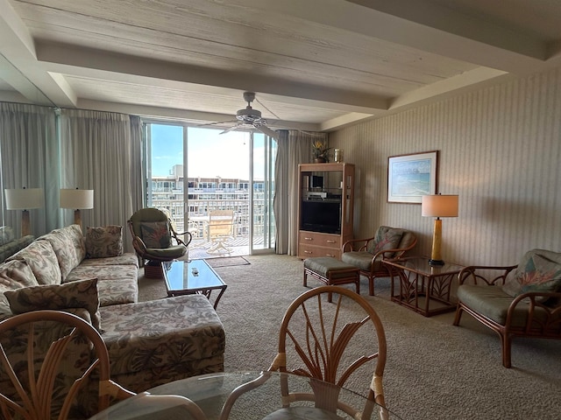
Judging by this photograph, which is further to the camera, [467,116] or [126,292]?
[467,116]

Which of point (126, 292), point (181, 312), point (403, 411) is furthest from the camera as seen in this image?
point (126, 292)

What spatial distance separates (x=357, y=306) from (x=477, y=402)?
163 centimetres

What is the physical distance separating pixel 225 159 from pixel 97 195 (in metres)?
2.37

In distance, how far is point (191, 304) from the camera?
2.37 meters

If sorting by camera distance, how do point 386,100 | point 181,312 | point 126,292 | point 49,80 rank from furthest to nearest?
point 386,100 → point 49,80 → point 126,292 → point 181,312

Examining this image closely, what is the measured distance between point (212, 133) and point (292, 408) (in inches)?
213

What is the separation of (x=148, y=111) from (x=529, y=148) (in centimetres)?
508

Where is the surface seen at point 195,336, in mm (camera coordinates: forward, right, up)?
(1953, -532, -797)

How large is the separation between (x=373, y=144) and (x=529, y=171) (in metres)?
2.40

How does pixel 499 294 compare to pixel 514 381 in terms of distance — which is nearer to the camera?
pixel 514 381

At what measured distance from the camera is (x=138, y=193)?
5.15 m

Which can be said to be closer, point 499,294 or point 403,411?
point 403,411

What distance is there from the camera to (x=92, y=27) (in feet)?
8.18

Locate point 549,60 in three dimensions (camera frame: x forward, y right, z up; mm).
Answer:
(2648, 2292, 1275)

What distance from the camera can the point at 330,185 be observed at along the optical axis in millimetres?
6078

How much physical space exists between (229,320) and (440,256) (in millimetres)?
2485

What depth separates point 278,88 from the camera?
3.78 m

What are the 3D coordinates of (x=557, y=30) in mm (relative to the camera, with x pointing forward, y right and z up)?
(2422, 2164, 1405)

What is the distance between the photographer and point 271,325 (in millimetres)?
3031

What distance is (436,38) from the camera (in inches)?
89.6

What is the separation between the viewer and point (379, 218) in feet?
16.8

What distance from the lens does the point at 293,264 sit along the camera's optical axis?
18.1 feet
